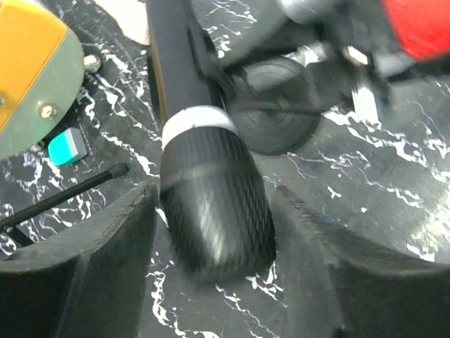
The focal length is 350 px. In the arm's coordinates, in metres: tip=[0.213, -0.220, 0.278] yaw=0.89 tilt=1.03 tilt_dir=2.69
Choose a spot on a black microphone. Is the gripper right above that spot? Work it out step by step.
Black microphone: pixel (214, 201)
Spot straight below the gripper: (213, 188)
Offset right in the picture ≈ 0.007 m
Offset up in the picture ≈ -0.004 m
Picture right, in the arm's axes = (cos(yaw), sin(yaw)) = (cos(0.89), sin(0.89)) = (0.629, 0.777)
Picture up, in the arm's axes = (-sin(yaw), cos(yaw)) = (-0.777, 0.629)
Move = offset right × picture right + offset up × picture up = 0.007 × (0.629, 0.777) + (-0.004) × (-0.777, 0.629) = (0.008, 0.003) m
New position = tip + move = (0.213, -0.220) + (0.008, 0.003) = (0.221, -0.217) m
Length of the move = √(0.008² + 0.003²) = 0.009 m
Lined up (within 0.02 m)? 0.009 < 0.02, so yes
